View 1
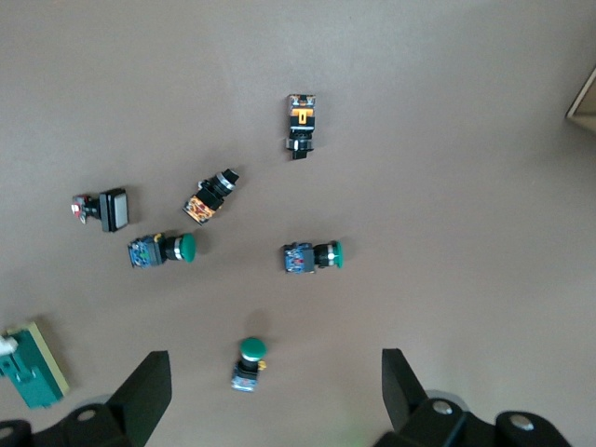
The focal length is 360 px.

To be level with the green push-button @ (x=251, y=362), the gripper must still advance 34cm.
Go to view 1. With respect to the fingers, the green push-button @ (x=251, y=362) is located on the left.
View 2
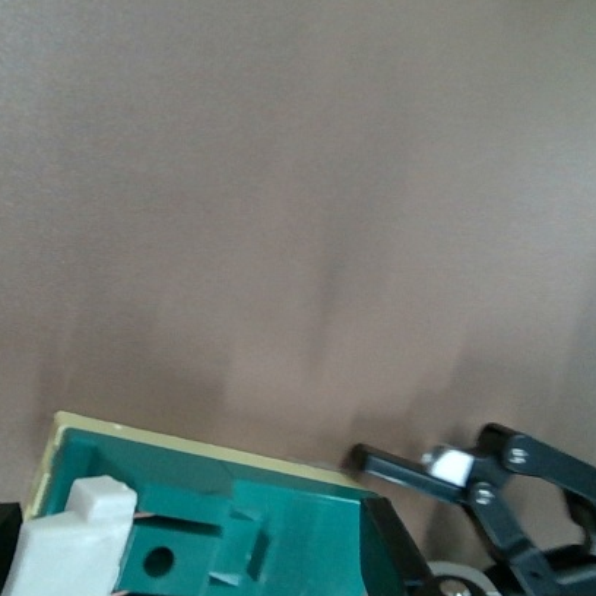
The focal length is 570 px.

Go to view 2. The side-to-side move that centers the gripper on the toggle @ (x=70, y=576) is 3cm to the left.
